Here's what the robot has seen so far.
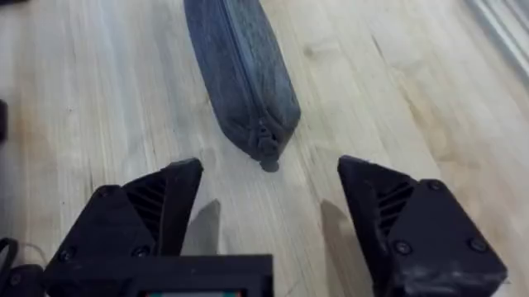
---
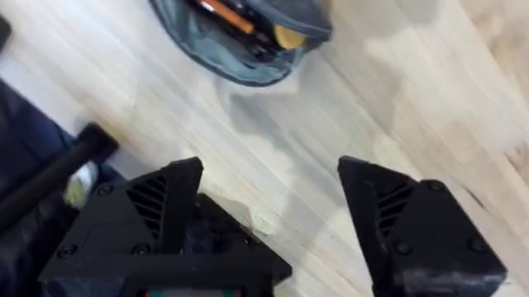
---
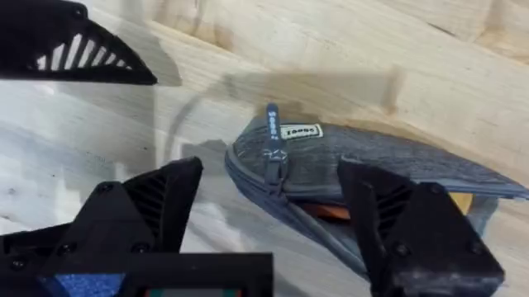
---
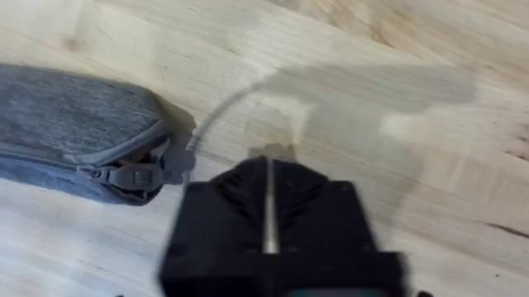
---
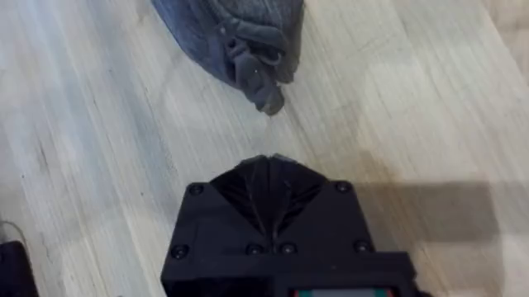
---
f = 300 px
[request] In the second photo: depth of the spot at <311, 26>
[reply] 10.7in
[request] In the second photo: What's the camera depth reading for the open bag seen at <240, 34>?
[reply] 11.8in
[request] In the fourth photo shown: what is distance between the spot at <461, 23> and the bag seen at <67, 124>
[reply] 11.5in
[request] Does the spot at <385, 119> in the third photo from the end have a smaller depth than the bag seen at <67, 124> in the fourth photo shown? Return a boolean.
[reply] false
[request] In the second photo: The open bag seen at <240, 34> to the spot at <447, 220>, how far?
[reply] 9.8in
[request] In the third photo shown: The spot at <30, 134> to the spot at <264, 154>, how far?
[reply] 8.9in
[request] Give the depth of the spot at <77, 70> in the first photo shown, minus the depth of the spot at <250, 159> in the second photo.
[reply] -3.2in
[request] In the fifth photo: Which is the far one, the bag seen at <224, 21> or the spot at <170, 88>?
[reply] the spot at <170, 88>
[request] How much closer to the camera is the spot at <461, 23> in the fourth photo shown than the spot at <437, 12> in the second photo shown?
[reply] 3.2in
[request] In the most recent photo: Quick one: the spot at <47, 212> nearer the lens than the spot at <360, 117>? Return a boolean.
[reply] false
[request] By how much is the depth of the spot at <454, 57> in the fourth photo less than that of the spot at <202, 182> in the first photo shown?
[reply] 2.2in
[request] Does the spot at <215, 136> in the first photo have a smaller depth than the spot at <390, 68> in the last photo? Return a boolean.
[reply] false
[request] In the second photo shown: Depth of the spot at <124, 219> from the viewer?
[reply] 4.8in
